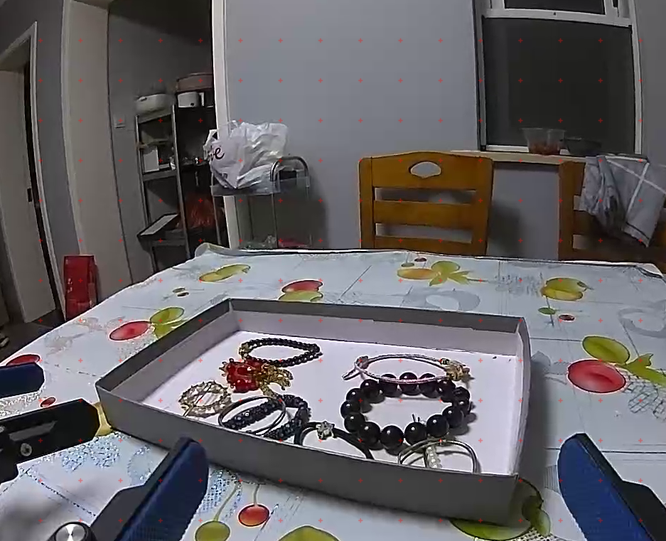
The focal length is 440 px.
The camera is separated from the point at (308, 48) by 1.40 meters.
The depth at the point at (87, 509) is 0.21 meters.
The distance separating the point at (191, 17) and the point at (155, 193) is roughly 1.36 meters.
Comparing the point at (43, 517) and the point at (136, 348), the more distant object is the point at (136, 348).
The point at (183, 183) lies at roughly 2.57 meters from the camera.
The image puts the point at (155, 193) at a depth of 2.71 meters.
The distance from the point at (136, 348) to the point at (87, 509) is 0.24 meters.
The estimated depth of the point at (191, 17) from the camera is 2.73 meters.
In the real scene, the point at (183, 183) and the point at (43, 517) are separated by 2.57 meters, point to point.
